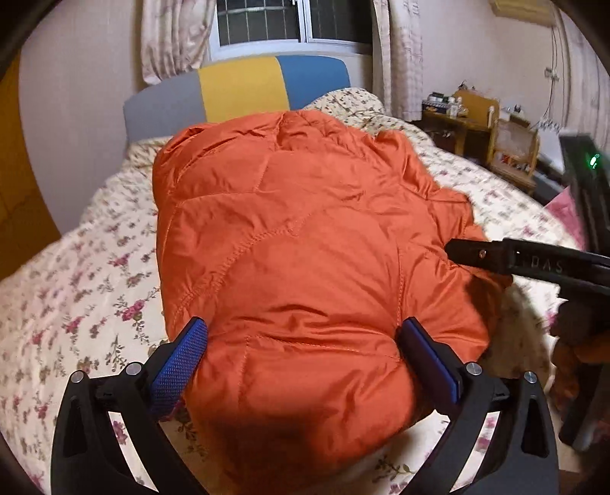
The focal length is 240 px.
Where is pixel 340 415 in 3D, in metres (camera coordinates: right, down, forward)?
(0.013, 0.057, 0.069)

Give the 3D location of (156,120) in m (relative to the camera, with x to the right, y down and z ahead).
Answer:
(-0.652, -0.595, 0.757)

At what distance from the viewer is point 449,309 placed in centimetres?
11.9

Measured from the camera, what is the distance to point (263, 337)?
9.3 cm

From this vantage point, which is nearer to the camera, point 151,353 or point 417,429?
point 417,429

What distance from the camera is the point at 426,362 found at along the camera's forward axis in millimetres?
77

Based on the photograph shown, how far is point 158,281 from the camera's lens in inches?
8.77

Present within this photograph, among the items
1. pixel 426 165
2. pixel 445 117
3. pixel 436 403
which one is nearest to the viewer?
pixel 436 403

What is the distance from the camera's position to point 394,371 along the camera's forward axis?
8.4cm

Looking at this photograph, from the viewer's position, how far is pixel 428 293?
122 millimetres

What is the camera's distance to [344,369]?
0.082 meters

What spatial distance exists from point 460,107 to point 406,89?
2.385ft

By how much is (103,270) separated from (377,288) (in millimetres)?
345

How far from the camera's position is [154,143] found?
0.777 metres

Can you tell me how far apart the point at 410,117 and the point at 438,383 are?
1606 millimetres

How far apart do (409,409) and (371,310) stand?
1.88 inches

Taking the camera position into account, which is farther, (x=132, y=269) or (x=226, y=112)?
(x=226, y=112)

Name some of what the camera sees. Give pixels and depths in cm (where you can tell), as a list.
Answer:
- orange quilted puffer jacket [297, 244]
- cluttered wooden desk [480, 126]: 117.1 cm
